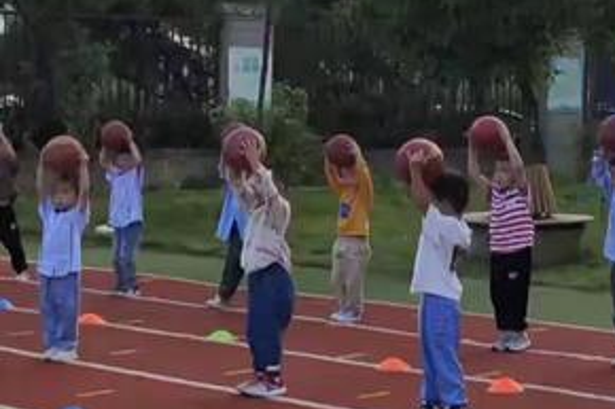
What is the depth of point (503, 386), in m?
10.070
